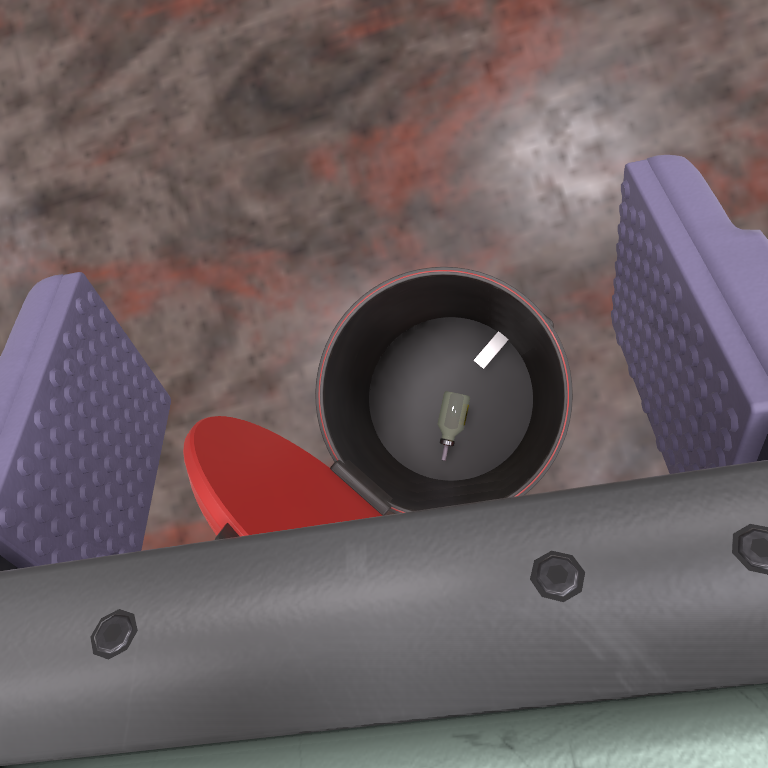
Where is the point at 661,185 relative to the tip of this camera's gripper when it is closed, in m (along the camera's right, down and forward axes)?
(0.047, -0.014, -0.026)

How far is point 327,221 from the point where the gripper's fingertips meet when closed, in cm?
93.1

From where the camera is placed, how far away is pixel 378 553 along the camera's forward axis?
0.066 metres

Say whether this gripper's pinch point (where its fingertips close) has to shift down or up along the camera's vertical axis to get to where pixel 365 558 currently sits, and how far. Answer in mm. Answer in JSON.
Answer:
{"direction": "down", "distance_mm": 34}

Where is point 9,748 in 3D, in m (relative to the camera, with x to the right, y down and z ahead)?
(-0.034, 0.033, 0.061)

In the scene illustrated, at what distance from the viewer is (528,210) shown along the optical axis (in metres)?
0.992

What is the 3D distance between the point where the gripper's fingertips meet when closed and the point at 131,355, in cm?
4.8

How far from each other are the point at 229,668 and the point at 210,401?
3.319 feet

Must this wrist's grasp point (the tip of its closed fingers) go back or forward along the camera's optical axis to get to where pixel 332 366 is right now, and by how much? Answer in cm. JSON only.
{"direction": "forward", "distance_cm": 57.0}

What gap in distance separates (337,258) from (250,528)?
0.661 m

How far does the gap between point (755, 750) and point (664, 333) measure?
0.065m

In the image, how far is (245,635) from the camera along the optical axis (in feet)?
0.209

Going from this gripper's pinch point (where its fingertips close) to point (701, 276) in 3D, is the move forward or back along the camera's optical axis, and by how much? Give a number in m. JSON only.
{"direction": "back", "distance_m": 0.039}

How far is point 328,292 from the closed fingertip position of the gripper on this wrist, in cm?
90.6

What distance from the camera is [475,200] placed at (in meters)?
1.002

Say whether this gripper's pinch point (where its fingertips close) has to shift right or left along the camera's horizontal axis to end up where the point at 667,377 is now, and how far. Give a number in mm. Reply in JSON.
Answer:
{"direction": "right", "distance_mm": 48}

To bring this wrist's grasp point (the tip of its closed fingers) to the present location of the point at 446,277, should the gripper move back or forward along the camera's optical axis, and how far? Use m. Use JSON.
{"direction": "forward", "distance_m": 0.545}

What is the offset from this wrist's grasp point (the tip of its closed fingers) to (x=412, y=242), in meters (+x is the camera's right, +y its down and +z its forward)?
(0.046, -0.195, 0.881)

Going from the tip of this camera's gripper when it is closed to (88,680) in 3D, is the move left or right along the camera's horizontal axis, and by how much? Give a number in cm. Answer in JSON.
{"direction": "left", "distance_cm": 2.4}

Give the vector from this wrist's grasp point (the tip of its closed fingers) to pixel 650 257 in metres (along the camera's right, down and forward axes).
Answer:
(0.045, -0.003, -0.026)
